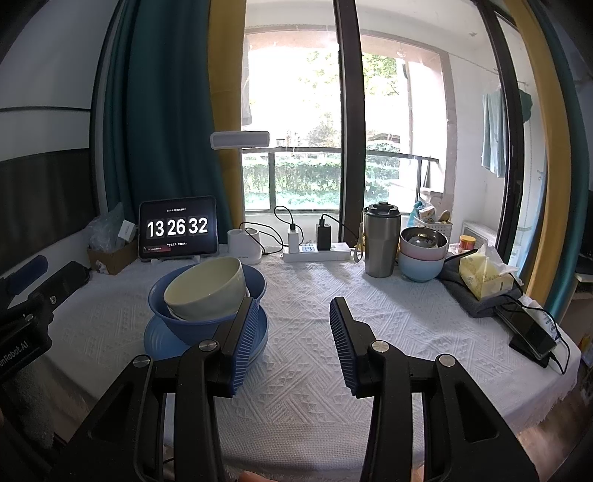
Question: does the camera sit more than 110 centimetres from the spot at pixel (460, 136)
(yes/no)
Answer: Yes

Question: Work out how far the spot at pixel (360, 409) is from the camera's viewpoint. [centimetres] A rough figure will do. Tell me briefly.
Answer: The spot at pixel (360, 409) appears at a camera distance of 21 centimetres.

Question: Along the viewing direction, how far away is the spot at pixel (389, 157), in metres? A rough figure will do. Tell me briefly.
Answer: The distance from the camera to the spot at pixel (389, 157) is 2.05 metres.

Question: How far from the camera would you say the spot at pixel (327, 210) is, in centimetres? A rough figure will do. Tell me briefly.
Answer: The distance from the camera to the spot at pixel (327, 210) is 221 centimetres.

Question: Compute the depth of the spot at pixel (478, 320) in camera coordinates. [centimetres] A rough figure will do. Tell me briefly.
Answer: The z-distance from the camera to the spot at pixel (478, 320) is 32 centimetres.

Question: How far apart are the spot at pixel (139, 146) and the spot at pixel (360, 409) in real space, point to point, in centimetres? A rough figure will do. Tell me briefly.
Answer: Between the spot at pixel (139, 146) and the spot at pixel (360, 409), the distance is 83 centimetres.

